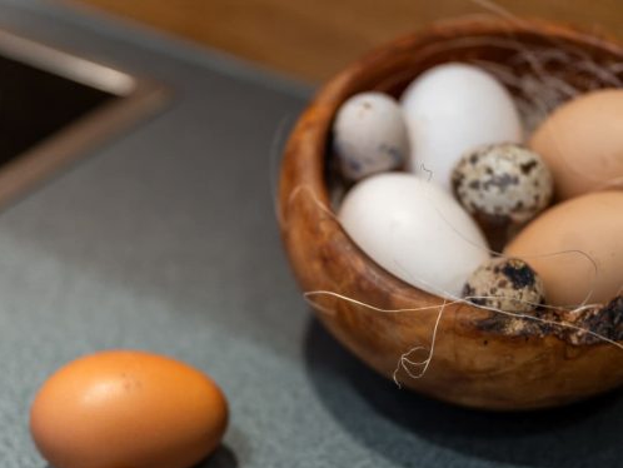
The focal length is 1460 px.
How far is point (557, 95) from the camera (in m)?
0.538
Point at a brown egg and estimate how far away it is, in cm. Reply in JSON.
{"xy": [128, 417], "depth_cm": 45.4}
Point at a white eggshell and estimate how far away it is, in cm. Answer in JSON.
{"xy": [414, 232], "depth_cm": 47.3}
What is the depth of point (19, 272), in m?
0.573
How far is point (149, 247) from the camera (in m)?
0.592
